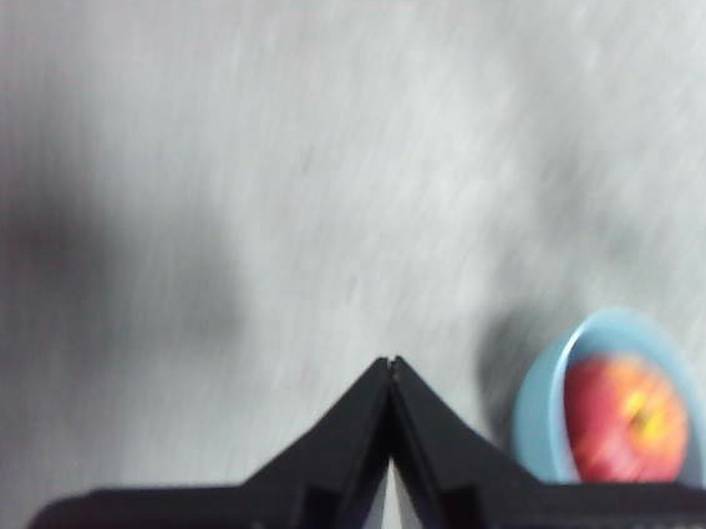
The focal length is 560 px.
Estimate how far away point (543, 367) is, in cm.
30.7
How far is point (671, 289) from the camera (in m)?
0.455
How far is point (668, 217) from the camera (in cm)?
48.7
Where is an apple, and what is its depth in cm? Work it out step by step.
Location: (626, 421)
Endpoints: (565, 417), (686, 417)
Size in the image = 686 - 565 = 121 px
Physical size: about 6.4 cm
Distance = focal length * physical size / size in the image = 560 * 6.4 / 121 = 29.6 cm
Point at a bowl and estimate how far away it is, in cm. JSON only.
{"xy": [613, 329], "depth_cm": 32.2}
